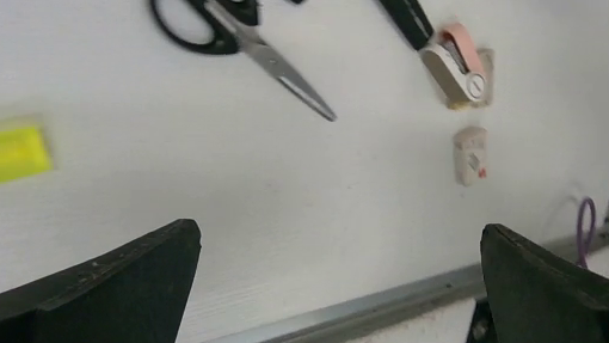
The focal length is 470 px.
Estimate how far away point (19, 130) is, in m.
0.238
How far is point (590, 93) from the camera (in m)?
0.589
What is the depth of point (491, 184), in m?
0.523
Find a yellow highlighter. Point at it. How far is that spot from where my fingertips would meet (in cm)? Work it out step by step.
Where the fingertips would meet: pixel (337, 230), depth ≈ 14.9 cm
Yellow highlighter: pixel (13, 152), depth ≈ 23.5 cm
Forward = object depth - fingertip depth = 23.5 - 14.9 = 8.6 cm
Right of the fingertips ≈ -16.8 cm
Down from the fingertips ≈ -2.9 cm
Total distance = sqrt(forward^2 + right^2 + down^2) = sqrt(8.6^2 + (-16.8)^2 + (-2.9)^2) = 19.1 cm
